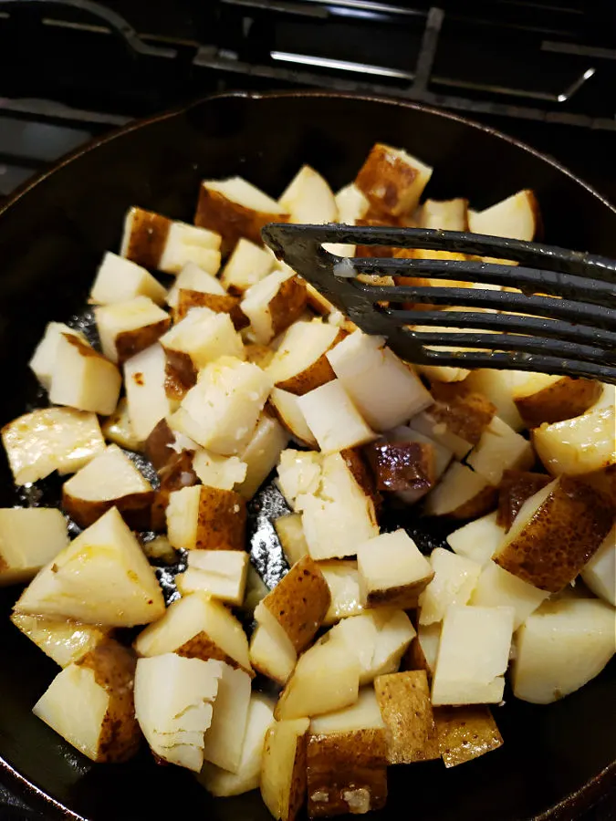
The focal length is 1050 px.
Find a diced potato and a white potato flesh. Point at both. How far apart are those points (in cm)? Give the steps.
Diced potato: pixel (97, 579), depth ≈ 37.2 cm
White potato flesh: pixel (176, 705), depth ≈ 34.7 cm
Difference in the image plane ≈ 4.9 cm
Depth difference = 37.2 - 34.7 = 2.5 cm
Distance = sqrt(difference in the image plane^2 + depth difference^2) = sqrt(4.9^2 + 2.5^2) = 5.5 cm
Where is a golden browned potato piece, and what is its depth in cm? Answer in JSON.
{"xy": [407, 716], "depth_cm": 35.9}
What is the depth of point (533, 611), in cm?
38.0
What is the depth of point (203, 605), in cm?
37.7
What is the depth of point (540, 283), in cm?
30.6
